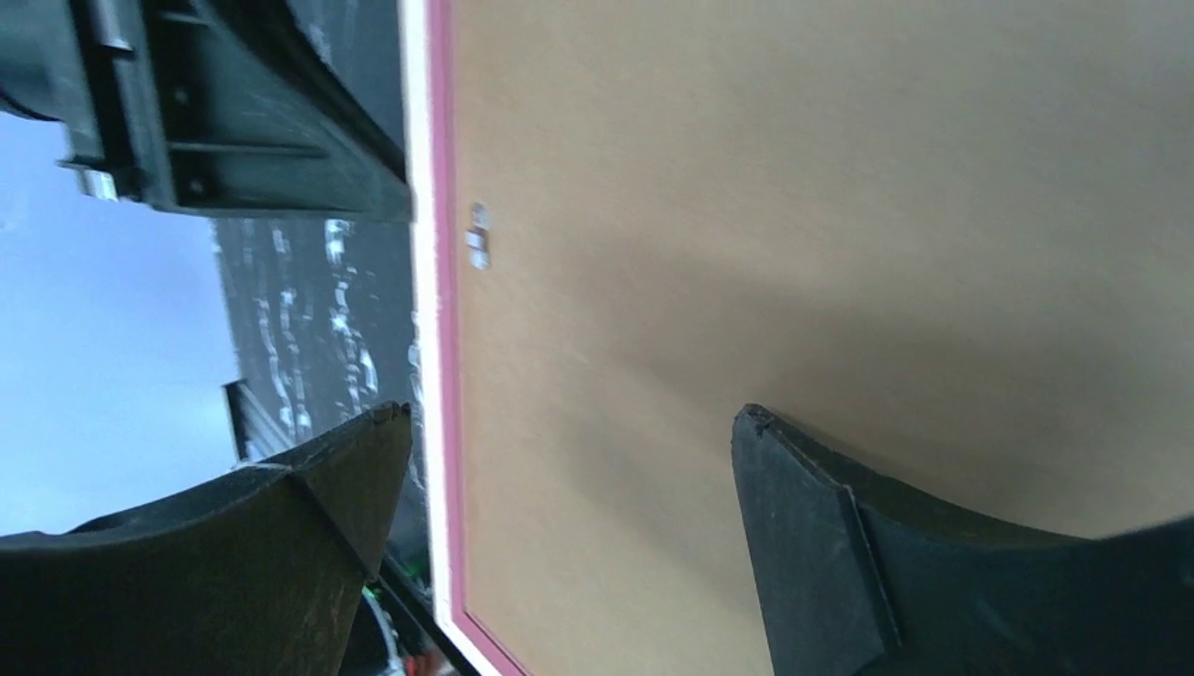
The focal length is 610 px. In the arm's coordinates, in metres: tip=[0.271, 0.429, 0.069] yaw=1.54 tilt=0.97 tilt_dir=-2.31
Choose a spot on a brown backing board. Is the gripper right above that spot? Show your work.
Brown backing board: pixel (839, 203)
Spot straight below the gripper: (668, 378)
Offset right in the picture ≈ 0.045 m
Offset up in the picture ≈ 0.051 m
Picture right, in the arm's axes = (cos(yaw), sin(yaw)) = (cos(1.54), sin(1.54)) = (0.031, 1.000)
Picture up, in the arm's axes = (-sin(yaw), cos(yaw)) = (-1.000, 0.031)
Move = offset right × picture right + offset up × picture up = 0.045 × (0.031, 1.000) + 0.051 × (-1.000, 0.031) = (-0.050, 0.047) m
New position = tip + move = (0.271, 0.429) + (-0.050, 0.047) = (0.221, 0.476) m
Distance to move = √((-0.050)² + 0.047²) = 0.069 m
Lined up (within 0.02 m)? 0.069 ≥ 0.02, so no
